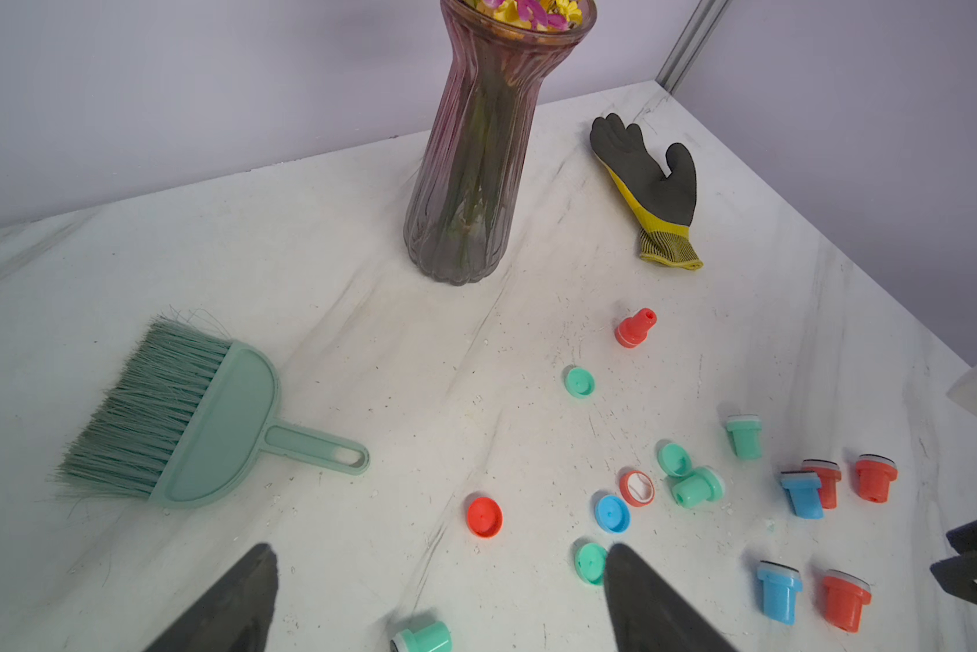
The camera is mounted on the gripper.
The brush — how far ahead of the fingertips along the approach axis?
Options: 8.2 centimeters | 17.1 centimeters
17.1 centimeters

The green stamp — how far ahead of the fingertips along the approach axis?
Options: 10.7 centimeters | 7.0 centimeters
7.0 centimeters

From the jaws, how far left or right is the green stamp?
1.4 centimeters to the left

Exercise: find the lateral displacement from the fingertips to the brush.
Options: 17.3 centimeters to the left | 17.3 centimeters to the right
17.3 centimeters to the left

